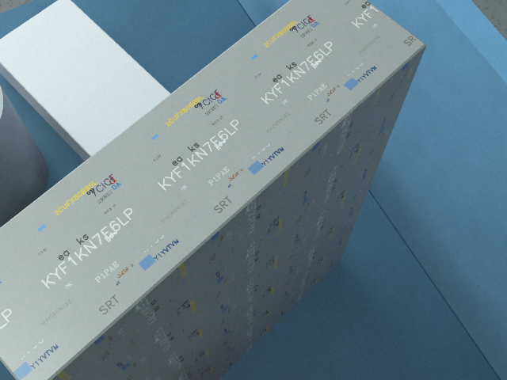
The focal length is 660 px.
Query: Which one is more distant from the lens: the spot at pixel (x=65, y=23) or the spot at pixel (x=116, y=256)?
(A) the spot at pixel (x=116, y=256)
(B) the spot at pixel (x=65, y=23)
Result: B
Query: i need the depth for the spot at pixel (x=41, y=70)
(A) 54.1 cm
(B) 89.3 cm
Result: A
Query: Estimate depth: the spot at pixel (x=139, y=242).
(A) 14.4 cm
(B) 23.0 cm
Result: B
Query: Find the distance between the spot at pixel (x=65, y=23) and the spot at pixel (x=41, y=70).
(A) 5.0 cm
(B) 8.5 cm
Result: A
